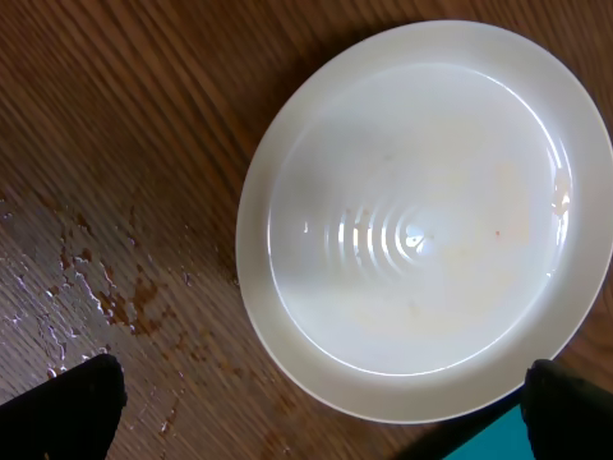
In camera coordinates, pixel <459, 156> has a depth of 208 mm.
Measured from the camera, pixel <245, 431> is 226 mm away.
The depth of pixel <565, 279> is 224 mm.
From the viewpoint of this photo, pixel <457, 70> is 195 mm away.
